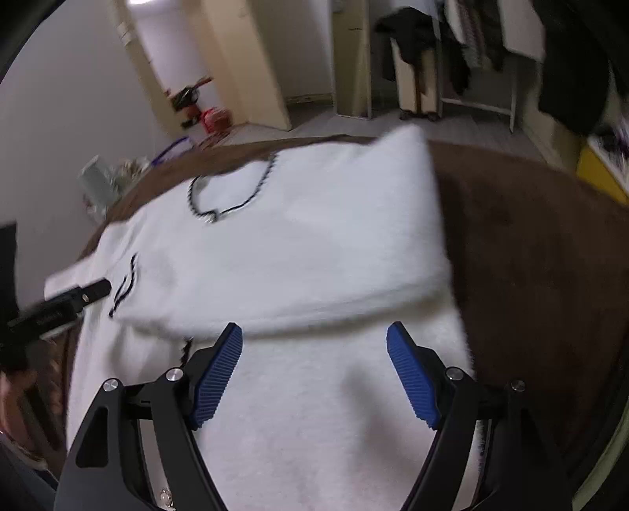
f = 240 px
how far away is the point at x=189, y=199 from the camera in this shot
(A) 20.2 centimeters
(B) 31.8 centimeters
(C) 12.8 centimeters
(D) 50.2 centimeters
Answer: B
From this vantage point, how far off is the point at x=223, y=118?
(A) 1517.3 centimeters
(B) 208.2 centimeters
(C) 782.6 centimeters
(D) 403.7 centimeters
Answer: B
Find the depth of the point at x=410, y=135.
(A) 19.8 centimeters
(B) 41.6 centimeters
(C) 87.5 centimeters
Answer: A
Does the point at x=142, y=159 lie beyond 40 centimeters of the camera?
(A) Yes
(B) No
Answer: A
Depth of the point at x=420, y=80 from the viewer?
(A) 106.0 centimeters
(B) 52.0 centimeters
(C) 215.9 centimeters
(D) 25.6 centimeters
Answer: A
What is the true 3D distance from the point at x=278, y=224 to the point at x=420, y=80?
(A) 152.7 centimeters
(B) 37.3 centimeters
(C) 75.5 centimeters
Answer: A
